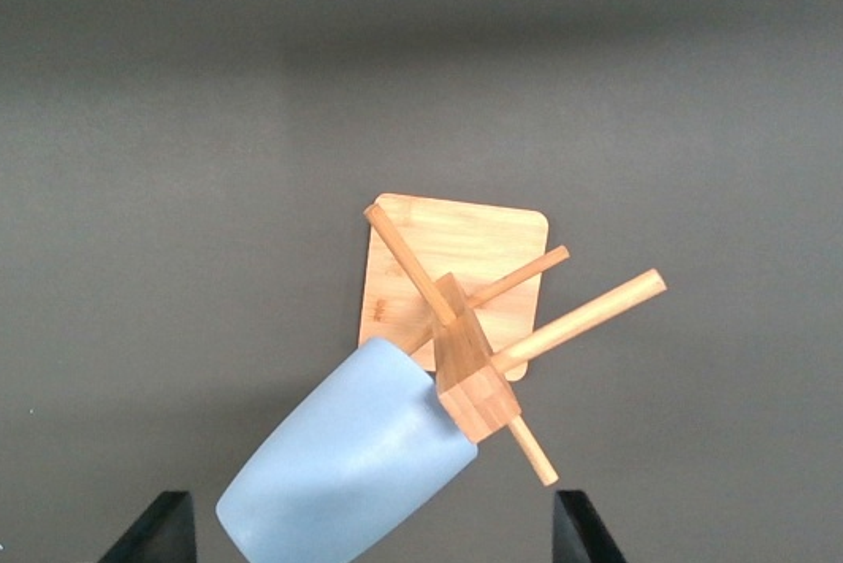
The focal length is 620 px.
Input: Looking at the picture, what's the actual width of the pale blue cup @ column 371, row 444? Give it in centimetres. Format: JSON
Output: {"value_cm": 7.0}
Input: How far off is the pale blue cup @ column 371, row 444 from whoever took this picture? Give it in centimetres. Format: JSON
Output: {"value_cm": 26.8}
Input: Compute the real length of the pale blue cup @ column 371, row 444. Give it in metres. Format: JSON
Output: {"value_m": 0.112}
